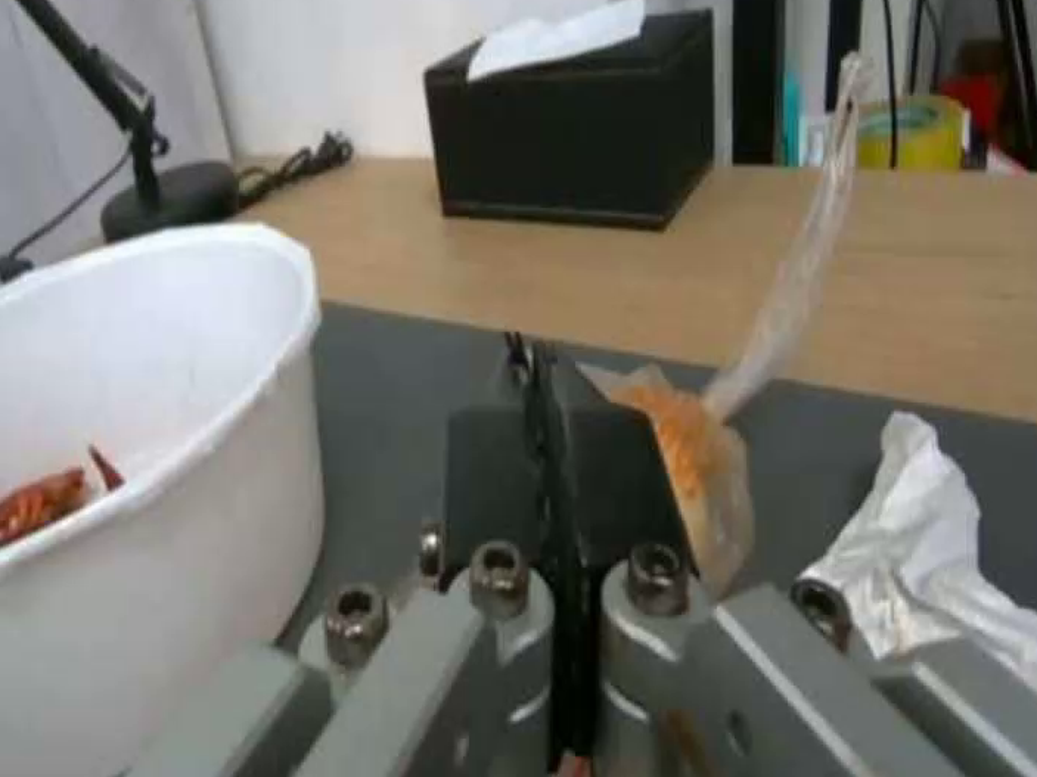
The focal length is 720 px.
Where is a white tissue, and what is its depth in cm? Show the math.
Pixel: (530, 42)
Opposite edges: (473, 57), (644, 15)
Size in the image = sqrt((644 - 473)^2 + (57 - 15)^2) = 176 px
True size: about 12.9 cm
Distance = focal length * true size / size in the image = 720 * 12.9 / 176 = 52.8 cm
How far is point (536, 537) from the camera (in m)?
0.10
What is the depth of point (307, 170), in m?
0.80
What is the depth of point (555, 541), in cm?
10.6
